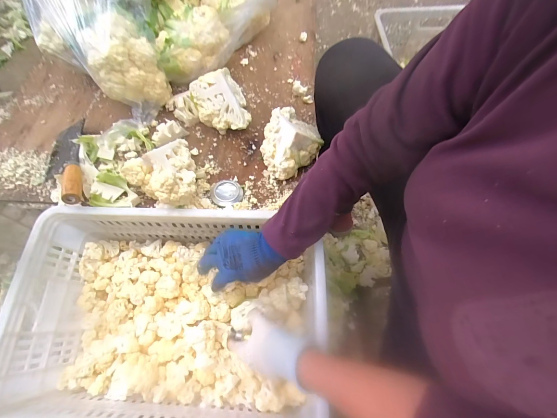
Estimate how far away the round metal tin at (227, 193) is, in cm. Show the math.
Opposite edges: (210, 193), (243, 193)
Physical size ≈ 6.7 cm
Apparent size = 243 - 210 = 33 px
Focal length ≈ 270 px
Depth = focal length · physical size / apparent size = 270 · 6.7 / 33 = 54.8 cm
